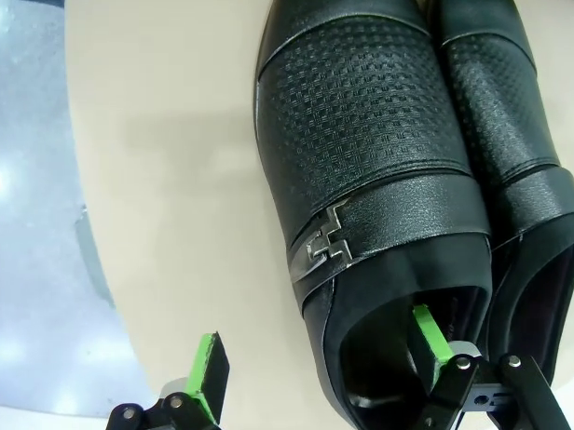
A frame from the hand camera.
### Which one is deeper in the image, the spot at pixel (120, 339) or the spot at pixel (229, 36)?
the spot at pixel (120, 339)

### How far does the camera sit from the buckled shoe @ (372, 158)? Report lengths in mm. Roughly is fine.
121 mm

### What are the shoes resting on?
Table

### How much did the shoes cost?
Can't tell from the photo

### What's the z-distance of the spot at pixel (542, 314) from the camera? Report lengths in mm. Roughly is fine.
155 mm

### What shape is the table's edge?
Curved and rounded

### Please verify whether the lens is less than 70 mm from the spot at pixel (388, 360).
no

